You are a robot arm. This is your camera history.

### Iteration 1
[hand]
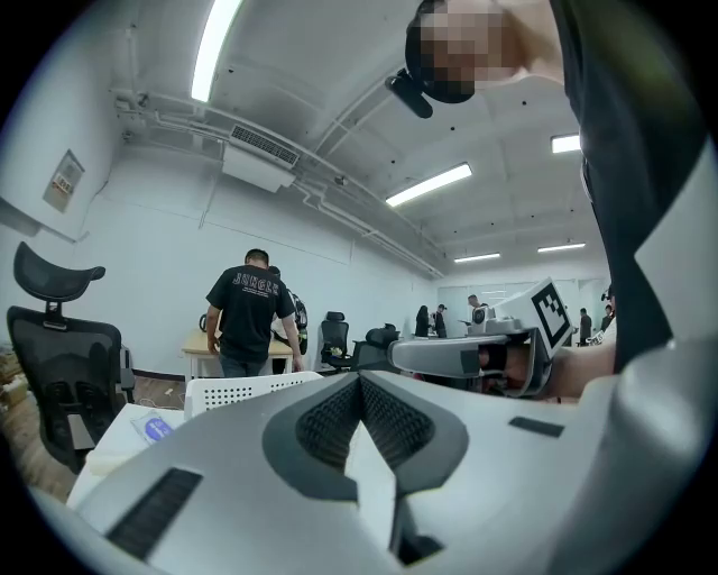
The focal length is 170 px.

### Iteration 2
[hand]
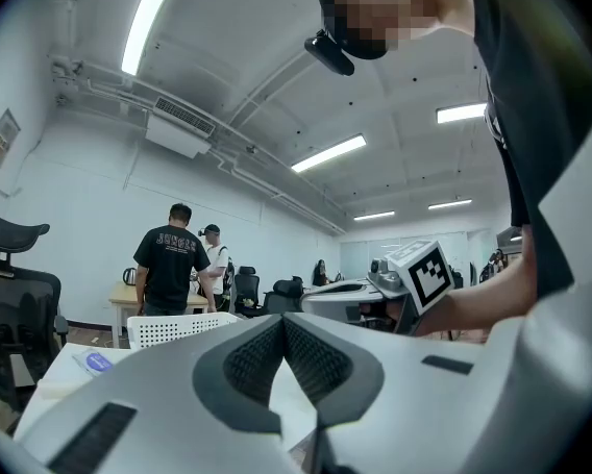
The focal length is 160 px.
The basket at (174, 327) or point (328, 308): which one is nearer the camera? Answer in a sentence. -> Between the basket at (174, 327) and point (328, 308), the one closer to the camera is point (328, 308).
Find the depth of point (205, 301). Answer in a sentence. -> The range from the camera to point (205, 301) is 4.9 ft.
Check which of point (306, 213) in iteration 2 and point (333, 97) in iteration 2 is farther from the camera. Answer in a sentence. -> Between point (306, 213) in iteration 2 and point (333, 97) in iteration 2, the one lying at greater depth is point (306, 213) in iteration 2.
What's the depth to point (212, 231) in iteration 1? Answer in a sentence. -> Point (212, 231) in iteration 1 sits 6.3 ft from the camera.
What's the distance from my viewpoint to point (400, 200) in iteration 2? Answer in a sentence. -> The camera is separated from point (400, 200) in iteration 2 by 16.9 ft.
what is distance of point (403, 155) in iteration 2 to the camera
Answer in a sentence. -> From where the picture was taken, point (403, 155) in iteration 2 is about 10.5 ft away.
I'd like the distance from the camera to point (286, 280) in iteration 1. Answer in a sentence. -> The depth at point (286, 280) in iteration 1 is 8.8 ft.
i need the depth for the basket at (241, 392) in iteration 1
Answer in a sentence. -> The distance from the camera to the basket at (241, 392) in iteration 1 is 1.2 ft.
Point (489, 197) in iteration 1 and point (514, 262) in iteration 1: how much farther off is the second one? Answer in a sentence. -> The depth of point (514, 262) in iteration 1 minus the depth of point (489, 197) in iteration 1 comes out to 4.3 ft.
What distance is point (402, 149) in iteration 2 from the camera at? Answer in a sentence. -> The estimated depth of point (402, 149) in iteration 2 from the camera is 9.8 ft.
